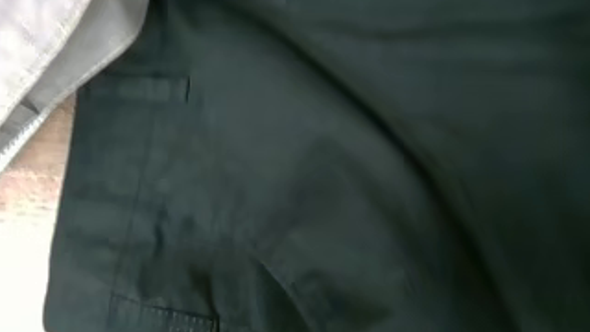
### Estimate the distance between the camera and pixel 268,235.
Looking through the camera, pixel 268,235 is about 30 cm away.

### What's the camera's distance to pixel 257,260?
Along the camera's viewing axis, pixel 257,260 is 31 cm out.

### Along the viewing direction, how far away is pixel 423,270?
The distance between the camera and pixel 423,270 comes out to 31 cm.

### Range to pixel 544,222?
From where the picture was taken, pixel 544,222 is about 30 cm away.

### how far apart pixel 452,133 and pixel 544,222
As the crow flies, pixel 452,133 to pixel 544,222 is 7 cm.

### Find the real distance, not the image one, between pixel 436,157 and pixel 257,260.
From pixel 436,157 to pixel 257,260 it is 10 cm.

### how far is it pixel 423,270 to pixel 316,220
The straight-line distance between pixel 423,270 and pixel 316,220 is 6 cm.

### How far off is pixel 436,157 from whoever took this picture?
The distance between the camera and pixel 436,157 comes out to 29 cm.

